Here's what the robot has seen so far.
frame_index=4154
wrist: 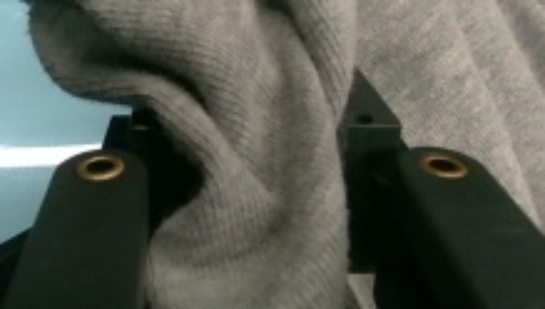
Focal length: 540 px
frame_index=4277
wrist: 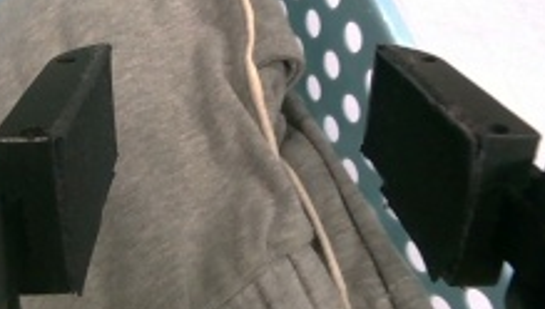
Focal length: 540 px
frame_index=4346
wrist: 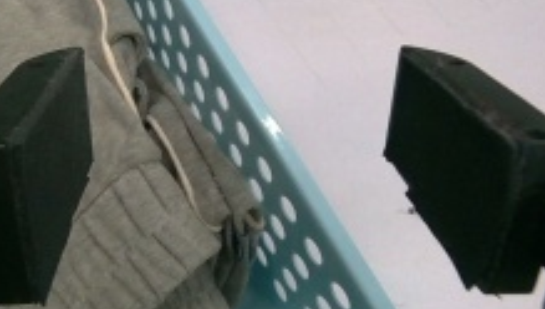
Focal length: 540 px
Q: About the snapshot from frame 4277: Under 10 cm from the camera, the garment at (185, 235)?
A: no
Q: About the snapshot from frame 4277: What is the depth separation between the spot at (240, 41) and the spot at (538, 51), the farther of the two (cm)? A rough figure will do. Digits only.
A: 10
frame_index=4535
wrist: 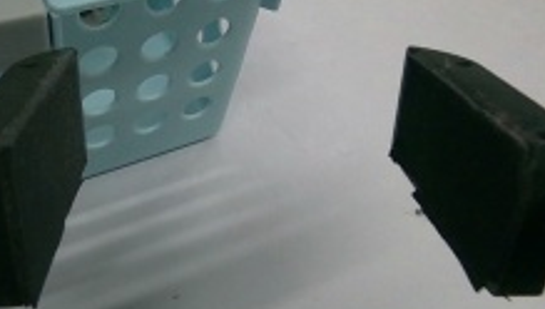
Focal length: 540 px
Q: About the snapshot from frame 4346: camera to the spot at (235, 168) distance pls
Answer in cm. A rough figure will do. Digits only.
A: 19
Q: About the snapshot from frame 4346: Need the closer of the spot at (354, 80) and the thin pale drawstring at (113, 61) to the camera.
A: thin pale drawstring at (113, 61)
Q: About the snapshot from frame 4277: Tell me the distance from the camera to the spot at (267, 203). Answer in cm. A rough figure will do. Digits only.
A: 15
